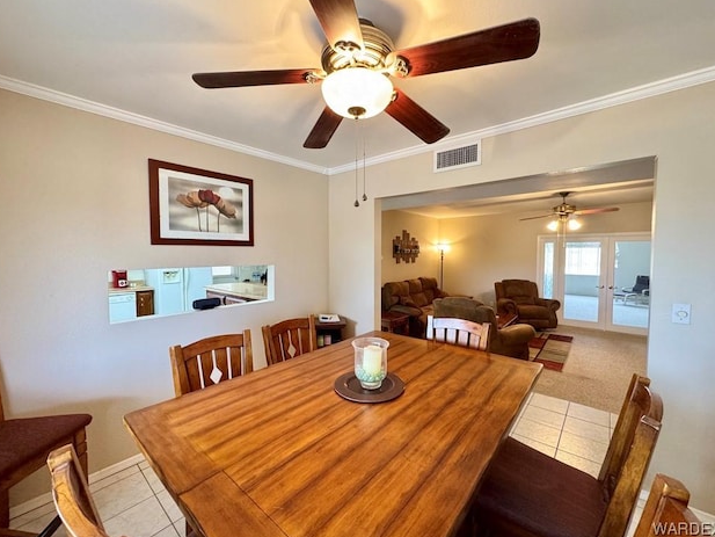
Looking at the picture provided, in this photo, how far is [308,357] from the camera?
1.77 metres

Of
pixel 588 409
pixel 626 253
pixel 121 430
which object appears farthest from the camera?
pixel 626 253

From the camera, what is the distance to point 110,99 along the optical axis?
1852 mm

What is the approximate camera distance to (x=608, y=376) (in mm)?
3805

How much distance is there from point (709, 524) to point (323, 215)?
357cm

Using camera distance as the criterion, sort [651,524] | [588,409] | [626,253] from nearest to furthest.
[651,524] < [588,409] < [626,253]

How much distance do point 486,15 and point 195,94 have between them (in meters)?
1.64

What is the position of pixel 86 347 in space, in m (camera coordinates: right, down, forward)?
(-1.77, 0.51, 1.92)

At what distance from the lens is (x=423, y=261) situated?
23.8ft

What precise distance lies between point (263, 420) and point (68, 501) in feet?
1.96

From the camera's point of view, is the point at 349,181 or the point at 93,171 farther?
the point at 349,181

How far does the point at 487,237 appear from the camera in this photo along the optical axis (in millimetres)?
7103

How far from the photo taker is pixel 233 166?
2.64 metres

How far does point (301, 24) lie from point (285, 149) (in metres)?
1.54

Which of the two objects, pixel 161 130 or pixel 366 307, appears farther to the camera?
pixel 366 307

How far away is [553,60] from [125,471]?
3645 millimetres

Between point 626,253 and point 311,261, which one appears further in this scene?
point 626,253

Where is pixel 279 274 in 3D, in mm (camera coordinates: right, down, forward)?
(-789, 57, 3017)

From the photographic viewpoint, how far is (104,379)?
6.56 ft

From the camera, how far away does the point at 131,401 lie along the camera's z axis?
2.12 meters

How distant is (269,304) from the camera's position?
9.60 ft

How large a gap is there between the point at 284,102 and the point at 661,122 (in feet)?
7.47

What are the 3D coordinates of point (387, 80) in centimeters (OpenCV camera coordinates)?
(12, -74, 117)
